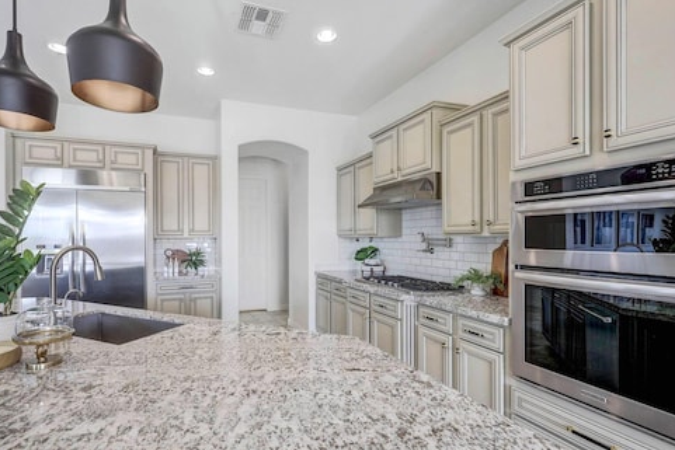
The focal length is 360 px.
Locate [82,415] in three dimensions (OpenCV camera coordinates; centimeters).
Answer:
(-59, 44, 76)

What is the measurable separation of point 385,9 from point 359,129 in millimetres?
2153

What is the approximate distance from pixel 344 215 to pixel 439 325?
2.23m

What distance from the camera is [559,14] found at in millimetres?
1871

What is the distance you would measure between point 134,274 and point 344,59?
3.04 meters

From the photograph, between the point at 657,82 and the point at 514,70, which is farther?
the point at 514,70

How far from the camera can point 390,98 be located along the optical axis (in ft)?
13.8

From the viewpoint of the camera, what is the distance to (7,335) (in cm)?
120

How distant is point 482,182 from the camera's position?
265cm

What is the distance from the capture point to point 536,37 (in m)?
1.97

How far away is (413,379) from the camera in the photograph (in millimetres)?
1063

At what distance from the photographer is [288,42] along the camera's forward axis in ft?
9.85

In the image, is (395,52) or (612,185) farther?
(395,52)

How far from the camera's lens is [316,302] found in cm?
439

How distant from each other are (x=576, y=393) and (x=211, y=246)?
406 centimetres

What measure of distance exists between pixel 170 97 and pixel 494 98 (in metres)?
3.29

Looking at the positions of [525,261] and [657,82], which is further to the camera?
[525,261]

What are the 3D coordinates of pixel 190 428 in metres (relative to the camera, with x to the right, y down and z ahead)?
(-0.32, 0.44, 0.73)

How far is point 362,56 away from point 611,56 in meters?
2.06

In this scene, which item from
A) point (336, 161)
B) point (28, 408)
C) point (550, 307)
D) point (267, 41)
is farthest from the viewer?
point (336, 161)

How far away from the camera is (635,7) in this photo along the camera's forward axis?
1595mm

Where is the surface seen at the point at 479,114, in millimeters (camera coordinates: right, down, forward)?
(946, -750, 2667)

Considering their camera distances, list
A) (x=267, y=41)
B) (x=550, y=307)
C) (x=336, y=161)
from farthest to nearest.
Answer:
(x=336, y=161)
(x=267, y=41)
(x=550, y=307)
